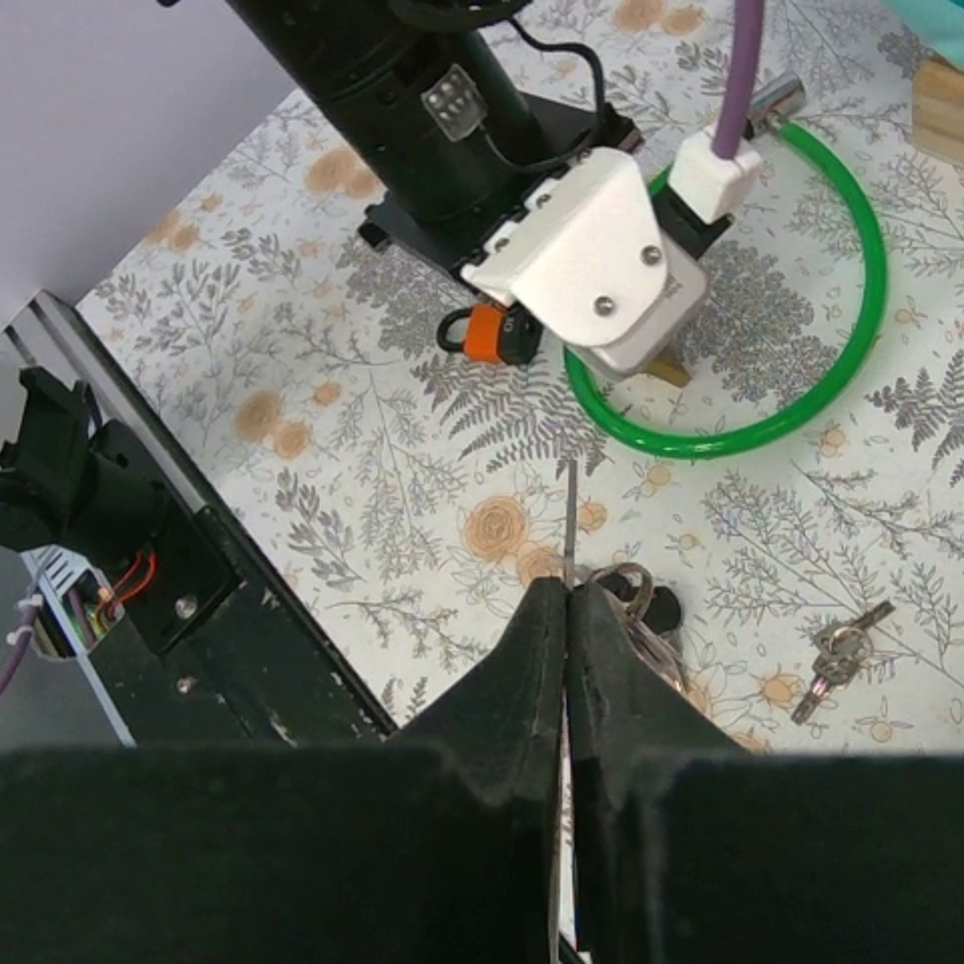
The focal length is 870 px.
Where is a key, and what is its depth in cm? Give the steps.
Location: (840, 641)
Edge pixels: (799, 723), (857, 617)
Apparent size = sqrt((857 - 799)^2 + (723 - 617)^2) = 121 px
Actual size ≈ 5.6 cm
Distance from the camera = focal length * actual size / apparent size = 870 * 5.6 / 121 = 40.3 cm
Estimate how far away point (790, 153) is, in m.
0.54
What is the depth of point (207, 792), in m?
0.03
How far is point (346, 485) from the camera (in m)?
0.55
